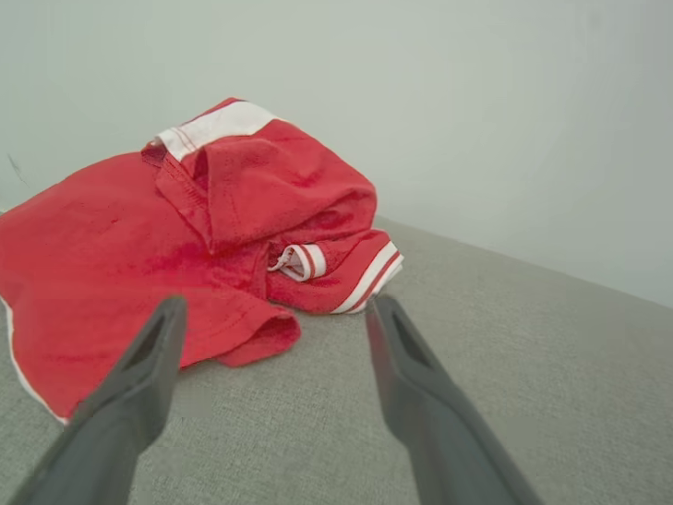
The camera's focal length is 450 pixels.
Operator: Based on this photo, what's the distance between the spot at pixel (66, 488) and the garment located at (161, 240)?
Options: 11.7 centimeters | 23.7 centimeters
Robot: 23.7 centimeters
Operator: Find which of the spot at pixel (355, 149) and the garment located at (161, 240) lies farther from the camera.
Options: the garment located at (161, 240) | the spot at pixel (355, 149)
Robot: the spot at pixel (355, 149)
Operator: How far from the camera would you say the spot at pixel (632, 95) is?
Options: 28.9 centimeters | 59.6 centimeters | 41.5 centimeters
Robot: 59.6 centimeters
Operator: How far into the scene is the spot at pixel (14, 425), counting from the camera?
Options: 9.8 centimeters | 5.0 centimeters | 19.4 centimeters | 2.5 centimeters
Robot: 19.4 centimeters
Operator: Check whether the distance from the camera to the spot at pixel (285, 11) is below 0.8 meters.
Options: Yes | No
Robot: Yes
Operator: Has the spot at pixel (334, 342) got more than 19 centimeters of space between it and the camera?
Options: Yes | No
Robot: Yes
